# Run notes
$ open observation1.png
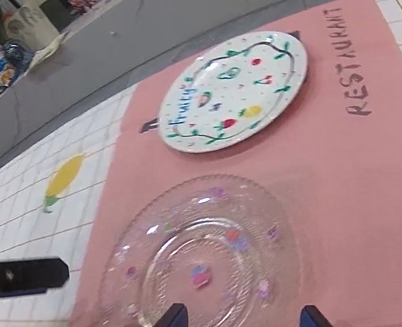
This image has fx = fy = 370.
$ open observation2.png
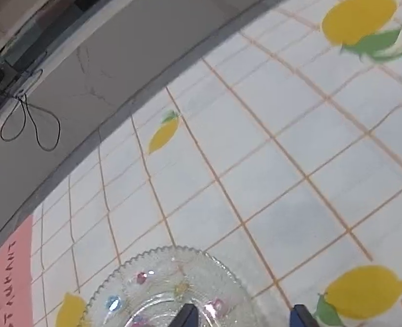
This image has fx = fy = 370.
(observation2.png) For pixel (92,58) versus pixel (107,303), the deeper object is pixel (92,58).
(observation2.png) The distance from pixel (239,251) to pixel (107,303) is 0.10 metres.
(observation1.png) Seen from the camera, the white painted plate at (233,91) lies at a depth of 0.31 metres.
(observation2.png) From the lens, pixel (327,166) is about 0.21 metres away.
